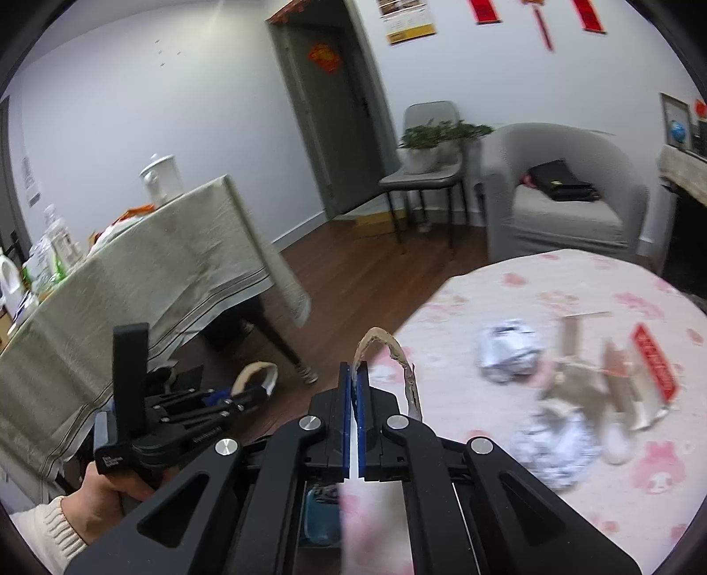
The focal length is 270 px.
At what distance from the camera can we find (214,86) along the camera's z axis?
4.239ft

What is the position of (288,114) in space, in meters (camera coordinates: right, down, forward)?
(-0.530, -1.512, 1.822)

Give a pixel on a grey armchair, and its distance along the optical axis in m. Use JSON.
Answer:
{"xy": [565, 199], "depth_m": 0.799}

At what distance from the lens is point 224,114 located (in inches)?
56.83

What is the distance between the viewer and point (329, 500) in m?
0.545

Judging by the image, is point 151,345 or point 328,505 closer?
point 151,345

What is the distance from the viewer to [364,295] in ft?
4.233

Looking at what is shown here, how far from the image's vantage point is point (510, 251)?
3.124 feet

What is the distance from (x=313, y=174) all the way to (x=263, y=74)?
1036mm

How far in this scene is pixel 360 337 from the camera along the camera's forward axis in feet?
3.490

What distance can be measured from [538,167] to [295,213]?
1813 mm

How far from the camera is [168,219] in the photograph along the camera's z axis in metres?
0.445

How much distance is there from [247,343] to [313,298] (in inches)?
16.13

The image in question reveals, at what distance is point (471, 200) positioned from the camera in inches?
59.61

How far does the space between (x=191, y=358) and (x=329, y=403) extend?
1440 mm

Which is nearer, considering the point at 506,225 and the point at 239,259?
the point at 239,259

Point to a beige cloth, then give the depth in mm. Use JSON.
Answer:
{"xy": [146, 274], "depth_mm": 432}

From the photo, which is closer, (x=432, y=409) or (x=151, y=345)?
(x=432, y=409)

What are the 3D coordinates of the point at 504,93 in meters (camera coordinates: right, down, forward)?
(0.819, -1.103, 0.978)
